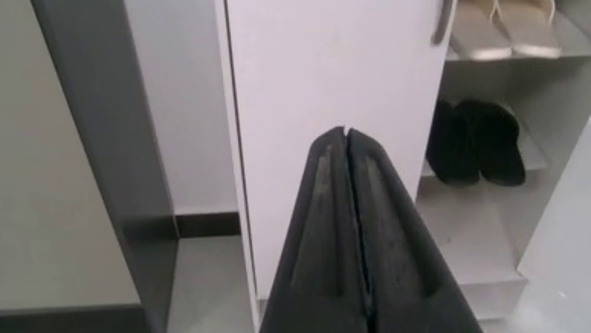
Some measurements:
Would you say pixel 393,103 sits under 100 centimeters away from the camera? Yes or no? Yes.
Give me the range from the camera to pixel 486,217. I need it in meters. Close to 0.994 meters.
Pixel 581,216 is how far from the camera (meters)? 0.757 meters, roughly.
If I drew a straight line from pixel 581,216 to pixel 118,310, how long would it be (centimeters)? Roughly 78.4 centimeters in a straight line.
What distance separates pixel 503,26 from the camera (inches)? 28.0 inches or so.
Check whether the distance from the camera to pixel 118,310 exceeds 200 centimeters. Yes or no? No.
